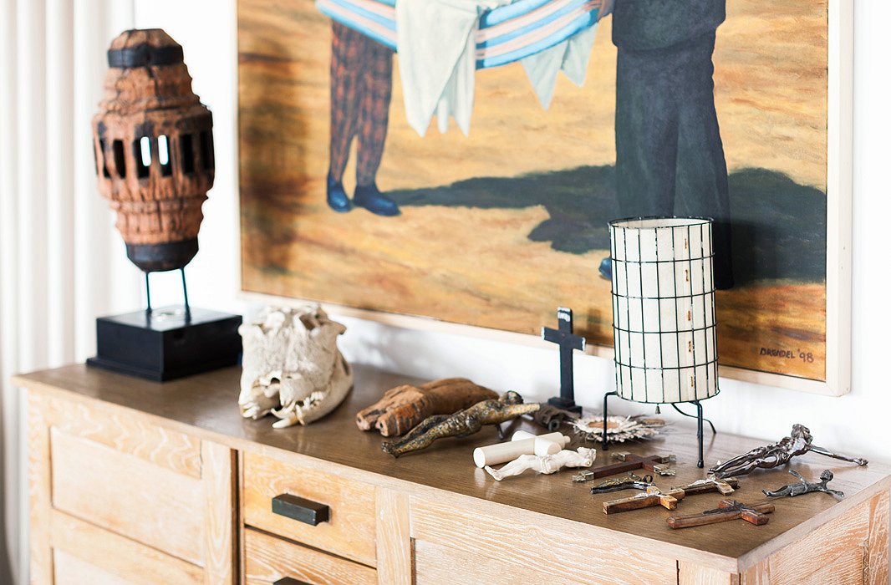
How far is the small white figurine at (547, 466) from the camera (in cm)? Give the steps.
Edges: (485, 470), (596, 456)
True size ≈ 16.7 cm
Size in pixels = √((596 − 485)² + (470 − 456)²) = 112 px
Focal length ≈ 1030 px
Depth = focal length × true size ÷ size in pixels = 1030 × 16.7 ÷ 112 = 153.6 cm
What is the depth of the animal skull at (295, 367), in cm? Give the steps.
Edges: (291, 306), (291, 426)
True size ≈ 22.1 cm
Size in pixels = 426 − 306 = 120 px
Depth = focal length × true size ÷ size in pixels = 1030 × 22.1 ÷ 120 = 189.7 cm
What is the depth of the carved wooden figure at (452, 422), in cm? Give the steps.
Edges: (385, 452), (538, 403)
True size ≈ 26.4 cm
Size in pixels = √((538 − 385)² + (452 − 403)²) = 161 px
Depth = focal length × true size ÷ size in pixels = 1030 × 26.4 ÷ 161 = 168.9 cm
